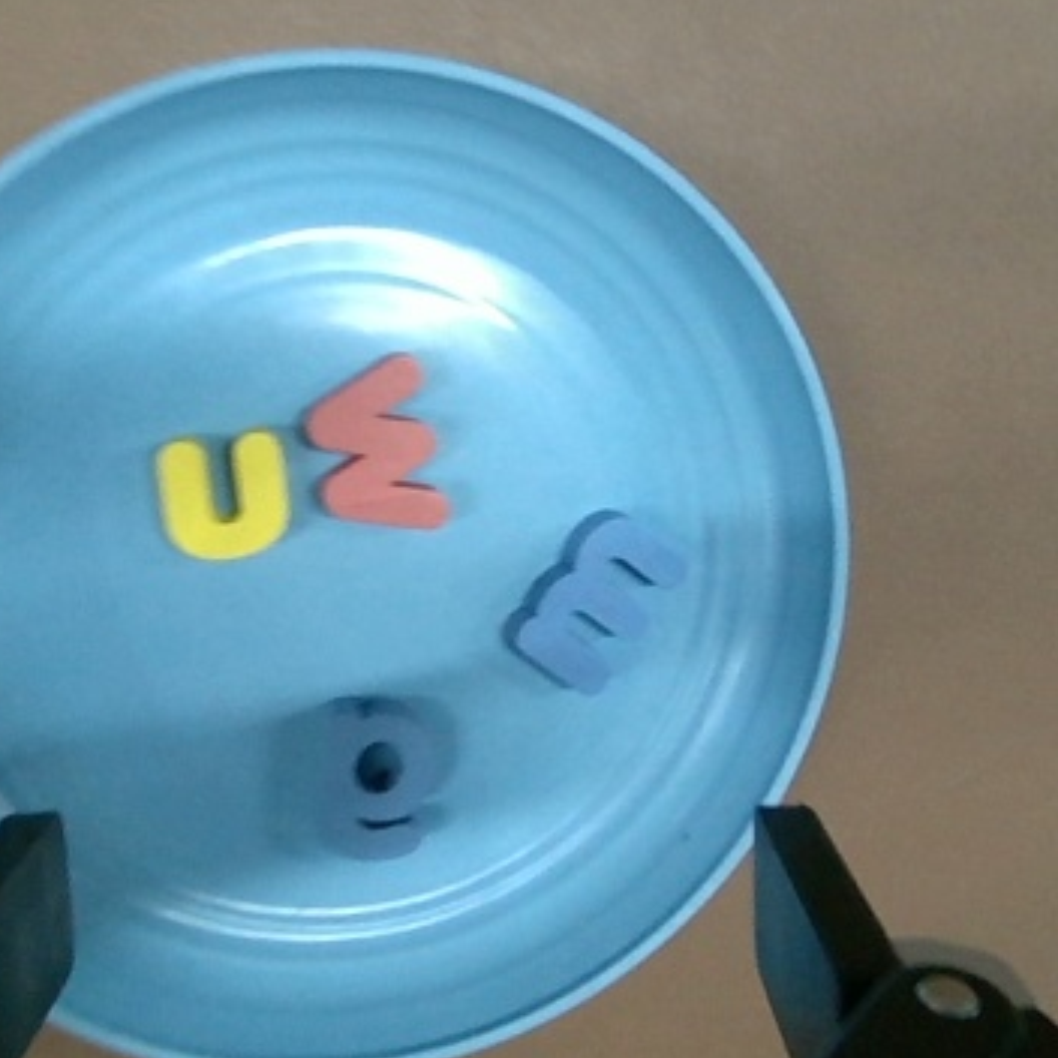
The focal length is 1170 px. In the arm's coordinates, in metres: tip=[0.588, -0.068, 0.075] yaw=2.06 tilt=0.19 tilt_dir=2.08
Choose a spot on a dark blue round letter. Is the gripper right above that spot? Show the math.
Dark blue round letter: at (371, 773)
Spot straight below the gripper: (364, 652)
Error right in the picture: about 0.001 m
Error up in the picture: about -0.026 m
Picture right, in the arm's axes = (cos(yaw), sin(yaw)) = (cos(2.06), sin(2.06)) = (-0.470, 0.883)
Picture up, in the arm's axes = (-sin(yaw), cos(yaw)) = (-0.883, -0.470)
Move = error right * picture right + error up * picture up = 0.001 * (-0.470, 0.883) + (-0.026) * (-0.883, -0.470) = (0.022, 0.013) m
New position = tip + move = (0.588, -0.068) + (0.022, 0.013) = (0.610, -0.055) m
Distance to move = sqrt(0.022^2 + 0.013^2) = 0.026 m
Lined up (within 0.02 m)? 0.026 >= 0.02, so no
